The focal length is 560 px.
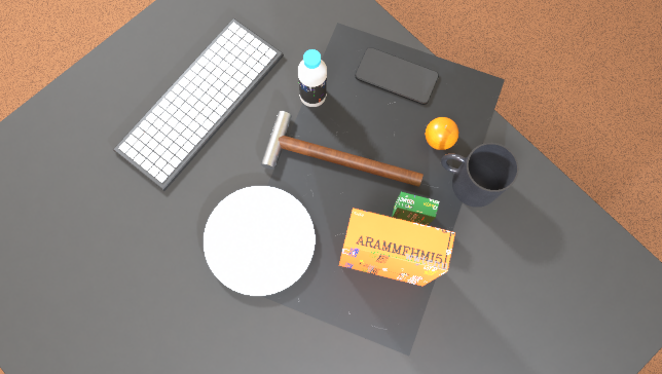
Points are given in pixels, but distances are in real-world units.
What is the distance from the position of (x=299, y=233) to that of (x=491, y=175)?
1.232ft

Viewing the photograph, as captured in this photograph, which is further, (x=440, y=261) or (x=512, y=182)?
(x=512, y=182)

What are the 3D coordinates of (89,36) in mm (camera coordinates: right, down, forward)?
(-877, -548, 2024)

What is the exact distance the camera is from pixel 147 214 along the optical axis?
103.5cm

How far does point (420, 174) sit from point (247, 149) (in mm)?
331

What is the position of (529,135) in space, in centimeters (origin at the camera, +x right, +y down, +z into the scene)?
(67.4, -17.5, 194.8)

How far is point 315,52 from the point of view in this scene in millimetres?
970

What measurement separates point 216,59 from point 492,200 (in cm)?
59.4

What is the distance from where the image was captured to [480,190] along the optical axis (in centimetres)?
96.0

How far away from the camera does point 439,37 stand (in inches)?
80.55

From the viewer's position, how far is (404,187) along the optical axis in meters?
1.06

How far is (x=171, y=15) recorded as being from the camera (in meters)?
1.15

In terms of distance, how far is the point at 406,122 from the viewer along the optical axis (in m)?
1.09

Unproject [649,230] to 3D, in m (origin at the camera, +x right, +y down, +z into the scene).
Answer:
(1.029, 0.143, 1.864)

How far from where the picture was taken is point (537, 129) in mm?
1954

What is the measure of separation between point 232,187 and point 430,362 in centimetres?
47.6

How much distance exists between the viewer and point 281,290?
0.98 metres

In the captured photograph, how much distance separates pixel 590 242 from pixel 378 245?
456mm

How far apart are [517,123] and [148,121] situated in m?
1.33
